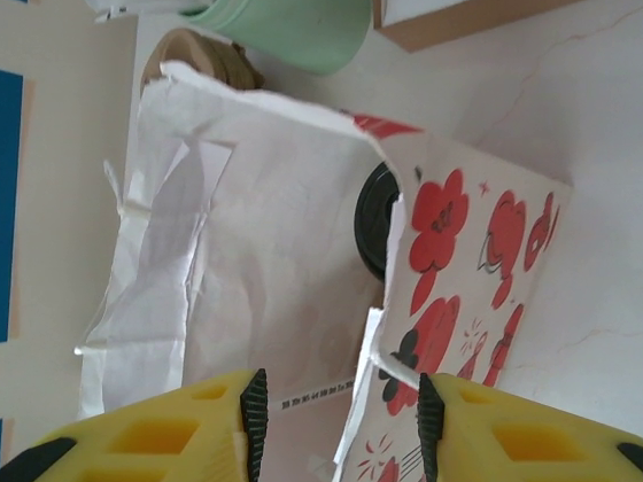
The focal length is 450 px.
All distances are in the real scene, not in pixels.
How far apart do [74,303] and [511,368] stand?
2.381 feet

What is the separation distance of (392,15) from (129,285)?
0.937ft

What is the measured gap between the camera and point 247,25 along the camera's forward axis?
36.5cm

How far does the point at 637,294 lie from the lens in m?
0.290

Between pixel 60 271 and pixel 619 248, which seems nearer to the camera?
pixel 619 248

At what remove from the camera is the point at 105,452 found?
62 mm

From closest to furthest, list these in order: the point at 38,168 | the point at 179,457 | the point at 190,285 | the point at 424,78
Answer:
1. the point at 179,457
2. the point at 190,285
3. the point at 424,78
4. the point at 38,168

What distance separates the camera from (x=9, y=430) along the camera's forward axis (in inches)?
29.13

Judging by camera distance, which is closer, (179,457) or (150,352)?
(179,457)

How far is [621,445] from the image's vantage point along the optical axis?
0.062 m

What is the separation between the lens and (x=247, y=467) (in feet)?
0.263

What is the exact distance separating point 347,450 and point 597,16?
1.082ft

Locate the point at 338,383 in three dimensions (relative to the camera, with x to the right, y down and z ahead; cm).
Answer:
(1.4, 11.5, 36.5)

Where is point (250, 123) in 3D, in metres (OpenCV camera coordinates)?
(-0.034, -0.058, 0.221)

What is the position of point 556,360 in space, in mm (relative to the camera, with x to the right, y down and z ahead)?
(171, 87, 323)

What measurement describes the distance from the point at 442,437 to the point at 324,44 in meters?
0.403

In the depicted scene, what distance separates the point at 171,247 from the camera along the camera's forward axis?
23.3 cm

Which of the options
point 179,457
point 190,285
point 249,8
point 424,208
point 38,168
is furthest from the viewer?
point 38,168

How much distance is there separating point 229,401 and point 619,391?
1.045ft

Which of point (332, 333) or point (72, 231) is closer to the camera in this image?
point (332, 333)

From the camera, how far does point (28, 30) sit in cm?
69.0

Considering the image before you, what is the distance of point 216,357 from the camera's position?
27.7cm

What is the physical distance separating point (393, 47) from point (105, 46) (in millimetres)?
591
